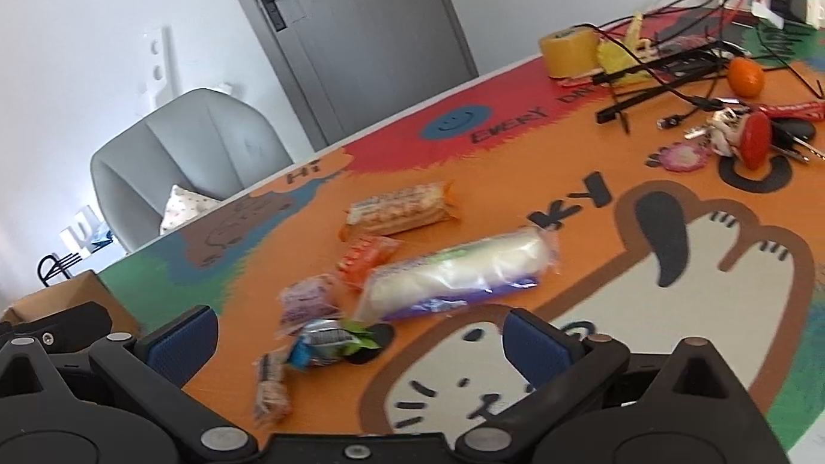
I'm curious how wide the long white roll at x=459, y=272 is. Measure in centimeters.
Looks like 3.7 centimeters.
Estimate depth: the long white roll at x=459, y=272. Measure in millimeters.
I'd say 266 millimeters.
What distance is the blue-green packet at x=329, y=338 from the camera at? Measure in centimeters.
It's about 27.0 centimeters away.
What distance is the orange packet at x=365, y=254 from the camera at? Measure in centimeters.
Approximately 34.2 centimeters.
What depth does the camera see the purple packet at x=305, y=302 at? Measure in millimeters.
Close to 308 millimeters.
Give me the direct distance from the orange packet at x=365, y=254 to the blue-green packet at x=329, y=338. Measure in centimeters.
8.8 centimeters or so.
